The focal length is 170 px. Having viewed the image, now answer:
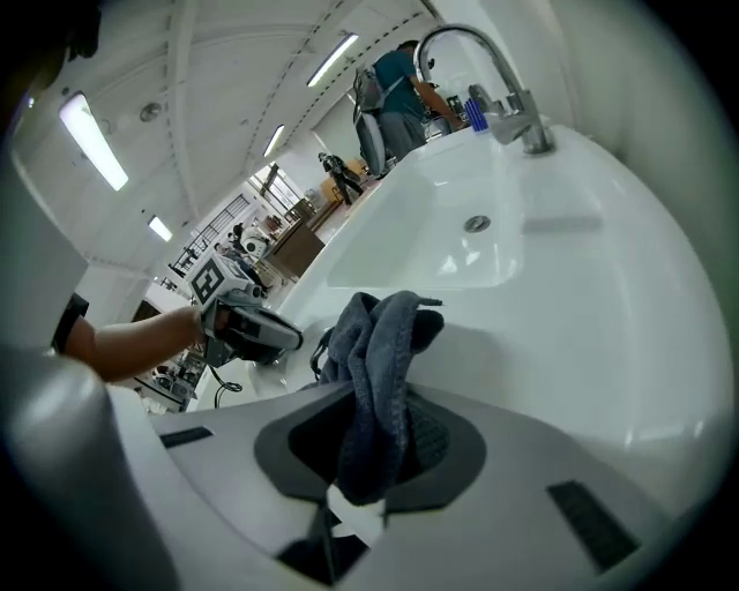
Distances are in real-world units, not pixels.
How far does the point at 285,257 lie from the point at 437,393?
9.768 ft

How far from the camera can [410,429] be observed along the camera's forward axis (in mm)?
69

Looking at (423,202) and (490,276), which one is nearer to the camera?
(490,276)

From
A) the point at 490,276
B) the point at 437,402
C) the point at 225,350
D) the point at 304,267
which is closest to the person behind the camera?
the point at 437,402

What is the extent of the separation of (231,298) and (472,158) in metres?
0.76

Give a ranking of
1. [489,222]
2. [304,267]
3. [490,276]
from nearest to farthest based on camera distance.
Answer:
[490,276]
[489,222]
[304,267]

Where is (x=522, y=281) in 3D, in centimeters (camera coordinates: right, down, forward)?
(12.9, -1.3, 12.1)

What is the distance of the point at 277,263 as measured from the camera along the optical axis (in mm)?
2628

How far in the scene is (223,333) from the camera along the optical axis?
7.86 inches

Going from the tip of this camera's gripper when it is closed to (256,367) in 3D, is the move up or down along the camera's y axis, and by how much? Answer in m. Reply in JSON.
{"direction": "down", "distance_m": 0.073}

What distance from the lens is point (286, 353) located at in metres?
0.24

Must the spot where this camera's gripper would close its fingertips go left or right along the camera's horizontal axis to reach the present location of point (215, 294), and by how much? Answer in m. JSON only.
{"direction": "left", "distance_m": 0.203}

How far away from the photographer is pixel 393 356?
83 mm

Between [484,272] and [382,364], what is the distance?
0.966 ft

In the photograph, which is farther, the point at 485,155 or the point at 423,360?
the point at 485,155

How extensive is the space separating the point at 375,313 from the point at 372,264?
34.4cm

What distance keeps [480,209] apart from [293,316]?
1.710 ft

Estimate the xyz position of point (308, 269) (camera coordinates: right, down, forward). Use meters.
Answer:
(-0.145, -0.061, 0.388)

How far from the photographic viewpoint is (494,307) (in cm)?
12.9

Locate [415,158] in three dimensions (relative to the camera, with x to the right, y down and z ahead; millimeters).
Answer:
(185, -582, 614)

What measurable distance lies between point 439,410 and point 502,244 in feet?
1.13

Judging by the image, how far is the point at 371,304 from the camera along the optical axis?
0.12m

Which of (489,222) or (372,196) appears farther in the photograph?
(372,196)

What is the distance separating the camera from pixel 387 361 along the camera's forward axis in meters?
0.08

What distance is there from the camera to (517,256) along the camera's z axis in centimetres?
13.4

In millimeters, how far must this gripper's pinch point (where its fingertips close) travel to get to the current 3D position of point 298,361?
149

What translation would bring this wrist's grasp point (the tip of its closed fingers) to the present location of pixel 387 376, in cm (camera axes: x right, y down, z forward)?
(1.5, -1.3, -2.6)
